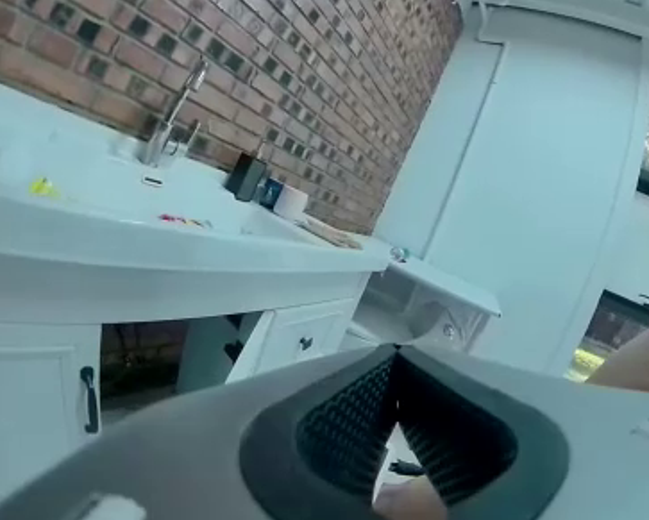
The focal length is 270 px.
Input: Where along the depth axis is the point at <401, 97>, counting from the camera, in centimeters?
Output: It's roughly 110.5 centimeters from the lens.
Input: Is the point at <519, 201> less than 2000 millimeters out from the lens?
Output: yep
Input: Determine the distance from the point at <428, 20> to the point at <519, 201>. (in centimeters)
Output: They're about 101.5 centimeters apart.
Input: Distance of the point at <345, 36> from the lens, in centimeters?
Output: About 72.0 centimeters.
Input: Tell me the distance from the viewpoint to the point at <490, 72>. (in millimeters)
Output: The point at <490, 72> sits about 1085 millimeters away.
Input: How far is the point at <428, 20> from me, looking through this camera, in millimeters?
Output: 916 millimeters, roughly.
